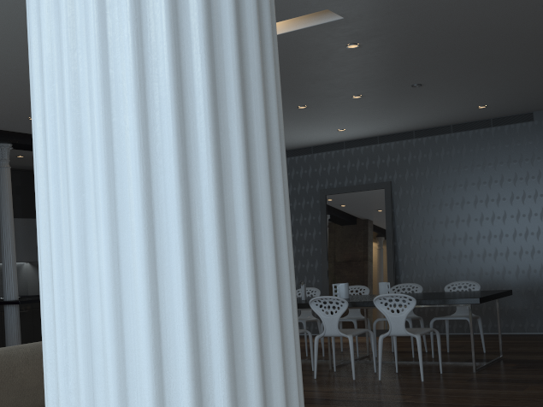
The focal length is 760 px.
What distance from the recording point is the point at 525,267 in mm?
10275

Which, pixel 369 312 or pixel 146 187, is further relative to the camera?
pixel 369 312

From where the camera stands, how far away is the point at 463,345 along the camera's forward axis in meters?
9.49

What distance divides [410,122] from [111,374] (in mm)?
10351

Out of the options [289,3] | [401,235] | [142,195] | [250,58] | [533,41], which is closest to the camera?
[142,195]

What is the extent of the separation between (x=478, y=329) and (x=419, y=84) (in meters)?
4.11

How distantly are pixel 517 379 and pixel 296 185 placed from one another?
605 centimetres

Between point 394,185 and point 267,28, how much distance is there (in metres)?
11.0

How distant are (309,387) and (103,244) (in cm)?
684

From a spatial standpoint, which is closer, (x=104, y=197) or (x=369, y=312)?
(x=104, y=197)

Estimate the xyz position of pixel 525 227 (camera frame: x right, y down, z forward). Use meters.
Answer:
(3.45, 0.33, 10.30)

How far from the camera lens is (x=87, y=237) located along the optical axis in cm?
45

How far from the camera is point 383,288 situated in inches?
327

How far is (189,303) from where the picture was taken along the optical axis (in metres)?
0.44

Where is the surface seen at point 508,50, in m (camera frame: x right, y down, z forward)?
(2.17, -1.40, 7.01)

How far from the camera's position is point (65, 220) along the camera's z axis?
46cm

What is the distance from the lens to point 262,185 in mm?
480

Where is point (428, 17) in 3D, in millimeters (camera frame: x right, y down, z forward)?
(1209, -1426, 5895)

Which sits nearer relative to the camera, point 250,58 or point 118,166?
point 118,166

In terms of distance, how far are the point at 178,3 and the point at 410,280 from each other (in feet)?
36.0

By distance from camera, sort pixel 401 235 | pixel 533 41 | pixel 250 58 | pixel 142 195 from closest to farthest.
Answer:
pixel 142 195 < pixel 250 58 < pixel 533 41 < pixel 401 235

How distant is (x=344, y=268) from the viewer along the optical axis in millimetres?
11584

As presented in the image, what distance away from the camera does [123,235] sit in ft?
1.46
